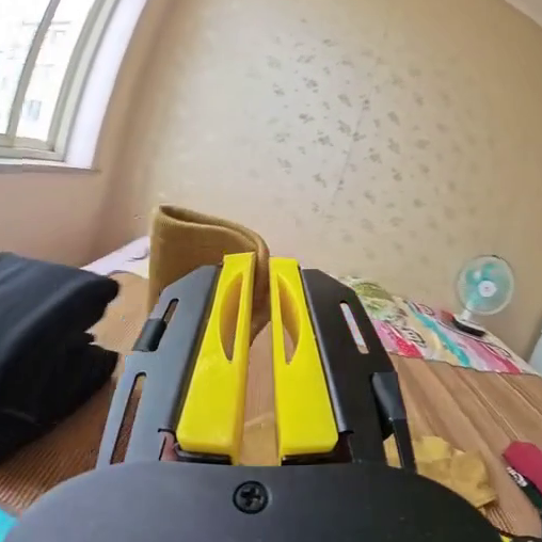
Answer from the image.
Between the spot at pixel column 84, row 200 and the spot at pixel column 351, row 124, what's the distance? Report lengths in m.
1.6

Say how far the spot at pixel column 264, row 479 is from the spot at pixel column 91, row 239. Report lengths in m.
2.1

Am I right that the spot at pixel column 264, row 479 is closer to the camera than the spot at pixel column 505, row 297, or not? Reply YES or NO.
YES

